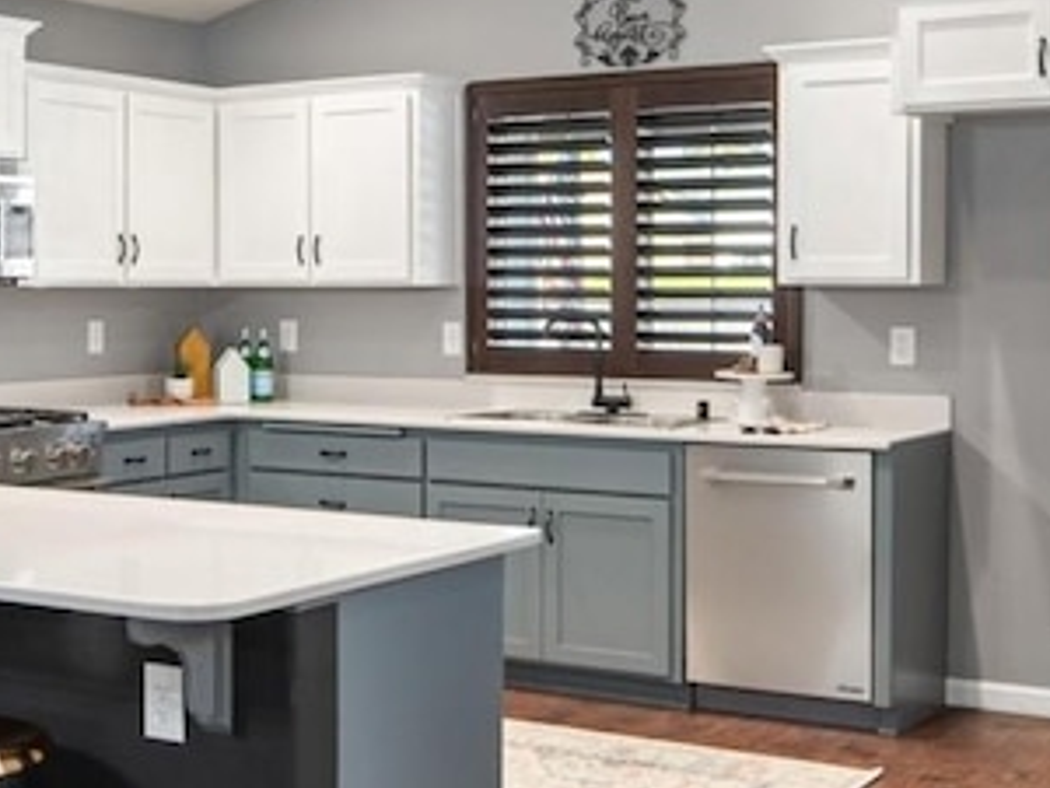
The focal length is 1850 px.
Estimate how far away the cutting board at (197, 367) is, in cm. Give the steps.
Edges: (196, 325), (195, 400)
Actual size ≈ 29.3 cm
Size in the image = √((196 - 195)² + (400 - 325)²) = 75 px
Depth = focal length × actual size / size in the image = 1850 × 29.3 / 75 = 722.7 cm
